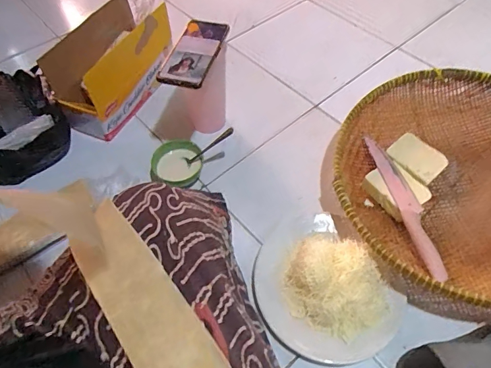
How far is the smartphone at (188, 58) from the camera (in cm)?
67.7
